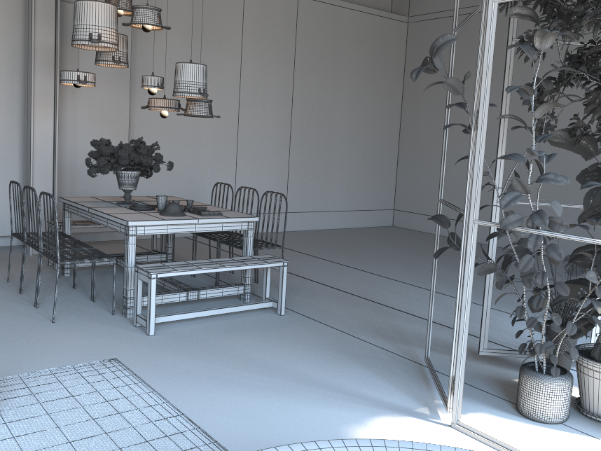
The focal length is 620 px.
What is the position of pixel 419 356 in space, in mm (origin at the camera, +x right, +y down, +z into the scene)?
(861, 947, 4513)

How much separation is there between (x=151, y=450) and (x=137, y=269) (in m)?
2.00

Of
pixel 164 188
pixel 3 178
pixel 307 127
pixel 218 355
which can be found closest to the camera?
pixel 218 355

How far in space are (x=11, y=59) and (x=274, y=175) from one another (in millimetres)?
4155

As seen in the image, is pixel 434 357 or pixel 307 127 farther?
pixel 307 127

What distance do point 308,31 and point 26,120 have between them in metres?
4.63

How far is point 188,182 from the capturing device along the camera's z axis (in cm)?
907

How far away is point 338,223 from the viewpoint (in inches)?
431

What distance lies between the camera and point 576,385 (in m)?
4.11

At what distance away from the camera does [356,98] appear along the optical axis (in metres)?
10.8

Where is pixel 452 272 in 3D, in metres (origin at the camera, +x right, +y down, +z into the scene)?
(1.88, 0.58, 7.67)

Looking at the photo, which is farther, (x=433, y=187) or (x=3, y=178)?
(x=433, y=187)

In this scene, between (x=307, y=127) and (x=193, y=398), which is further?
(x=307, y=127)

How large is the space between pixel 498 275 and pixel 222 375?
1.80m

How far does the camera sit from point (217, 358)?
424cm

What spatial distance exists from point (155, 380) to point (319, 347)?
4.22ft

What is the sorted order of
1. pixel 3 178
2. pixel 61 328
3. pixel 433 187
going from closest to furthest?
1. pixel 61 328
2. pixel 3 178
3. pixel 433 187

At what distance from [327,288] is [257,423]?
3.20 m

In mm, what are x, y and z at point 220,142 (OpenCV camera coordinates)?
(-1189, -1242, 9287)

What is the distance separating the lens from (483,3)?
3140mm

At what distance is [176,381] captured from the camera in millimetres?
3817

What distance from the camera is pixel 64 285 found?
596cm

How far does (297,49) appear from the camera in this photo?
9.88 metres
